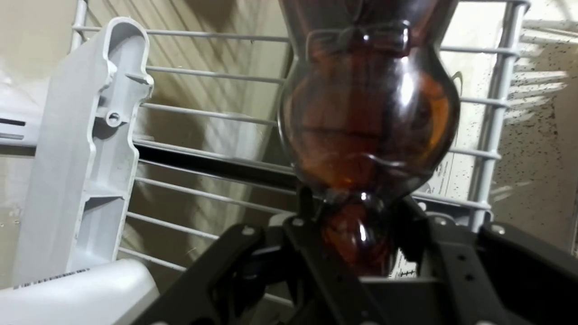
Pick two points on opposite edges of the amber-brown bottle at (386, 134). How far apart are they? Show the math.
Actual span ≈ 7.2 cm
Opposite edges: (281, 134), (454, 134)
Apparent span = 454 - 281 = 173 px
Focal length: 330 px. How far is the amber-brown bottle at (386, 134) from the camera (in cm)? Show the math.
Distance from the camera = focal length * actual span / apparent span = 330 * 7.2 / 173 = 13.7 cm
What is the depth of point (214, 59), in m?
0.478
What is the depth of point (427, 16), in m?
0.128
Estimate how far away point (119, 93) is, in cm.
22.5
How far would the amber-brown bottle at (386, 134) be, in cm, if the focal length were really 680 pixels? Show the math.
Distance from the camera = focal length * actual span / apparent span = 680 * 7.2 / 173 = 28.3 cm
